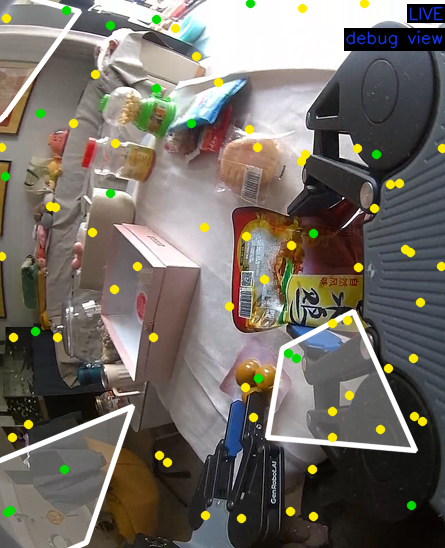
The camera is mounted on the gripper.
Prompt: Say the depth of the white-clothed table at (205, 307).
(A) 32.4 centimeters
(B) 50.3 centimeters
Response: A

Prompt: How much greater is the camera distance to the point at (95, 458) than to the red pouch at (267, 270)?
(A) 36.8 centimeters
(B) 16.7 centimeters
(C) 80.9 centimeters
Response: C

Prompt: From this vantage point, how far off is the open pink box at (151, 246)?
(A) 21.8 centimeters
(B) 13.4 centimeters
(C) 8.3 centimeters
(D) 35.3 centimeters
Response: D

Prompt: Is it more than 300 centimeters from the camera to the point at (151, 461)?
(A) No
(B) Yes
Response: A

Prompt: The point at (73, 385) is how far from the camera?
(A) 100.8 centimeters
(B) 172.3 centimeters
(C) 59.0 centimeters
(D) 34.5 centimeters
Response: B

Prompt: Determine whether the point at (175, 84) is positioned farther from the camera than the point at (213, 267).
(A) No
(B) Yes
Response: B

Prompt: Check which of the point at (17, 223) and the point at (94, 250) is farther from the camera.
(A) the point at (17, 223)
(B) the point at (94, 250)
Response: A

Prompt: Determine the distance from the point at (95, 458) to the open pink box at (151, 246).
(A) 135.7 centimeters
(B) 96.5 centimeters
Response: A

